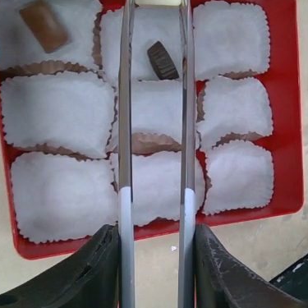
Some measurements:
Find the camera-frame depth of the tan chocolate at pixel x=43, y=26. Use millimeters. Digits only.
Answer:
277
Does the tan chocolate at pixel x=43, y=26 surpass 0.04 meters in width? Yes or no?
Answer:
no
